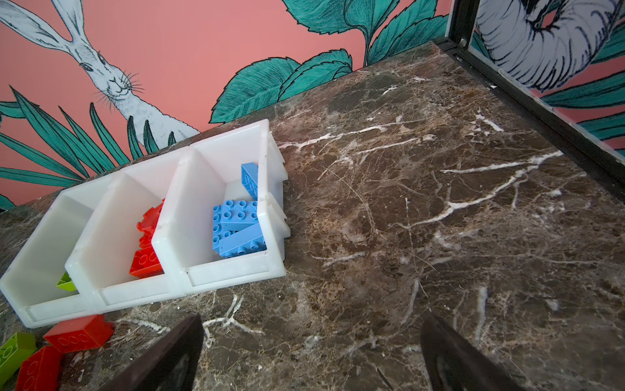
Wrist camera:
To avoid a collision with the lime green lego @ <66, 287>, should the gripper sidestep left or right?

right

Which direction on screen, down or up, brings the blue brick @ <248, 168> to the lime green lego @ <66, 287>?

down

With the blue brick @ <248, 168> held fixed, is a leftward move what the gripper needs to line up with it?

yes

